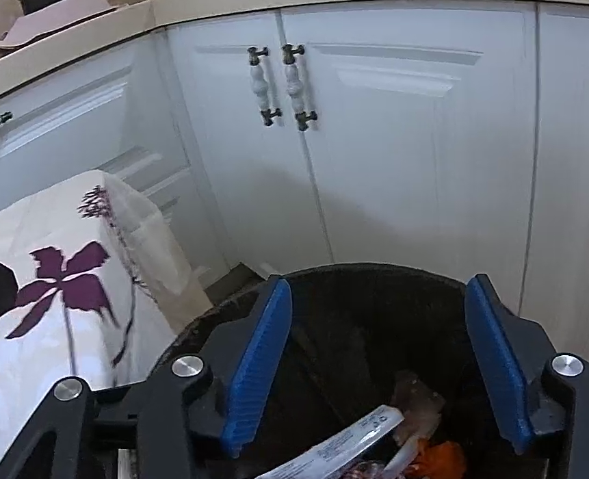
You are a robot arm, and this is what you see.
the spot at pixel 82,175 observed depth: 47.3cm
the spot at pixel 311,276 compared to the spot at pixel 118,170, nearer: The spot at pixel 311,276
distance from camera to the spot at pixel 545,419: 6.3cm
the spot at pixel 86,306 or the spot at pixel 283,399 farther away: The spot at pixel 283,399
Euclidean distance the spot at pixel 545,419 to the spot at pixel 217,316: 29.2cm
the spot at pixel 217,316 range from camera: 33.3cm
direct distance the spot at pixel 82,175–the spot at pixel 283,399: 34.8cm
